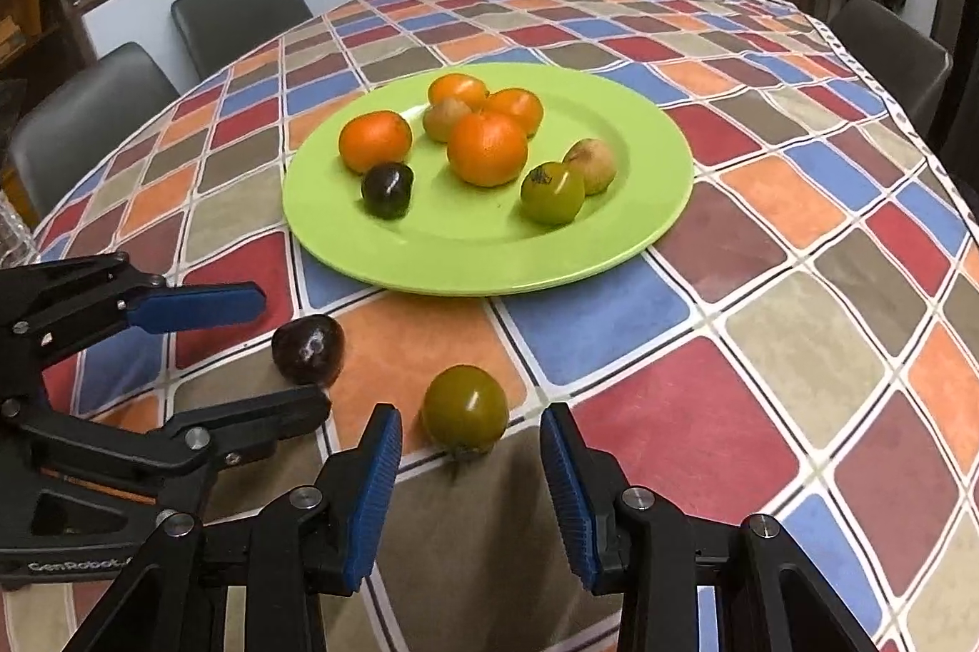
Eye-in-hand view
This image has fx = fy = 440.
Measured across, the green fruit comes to 1.0 inches.
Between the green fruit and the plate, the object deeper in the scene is the plate.
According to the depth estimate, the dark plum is 5.8 inches from the camera.
